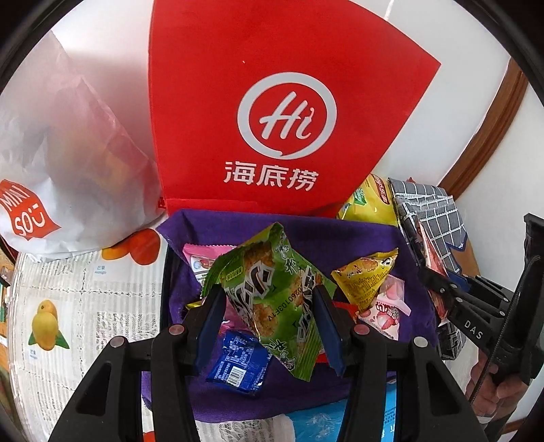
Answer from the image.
From the lens, the pink packet at <388, 309> is about eight inches away.
Looking through the camera, the red paper bag at <272, 101> is about five inches away.
Going straight from the green snack packet at <272, 292> to the blue packet at <237, 364> covers four inches.
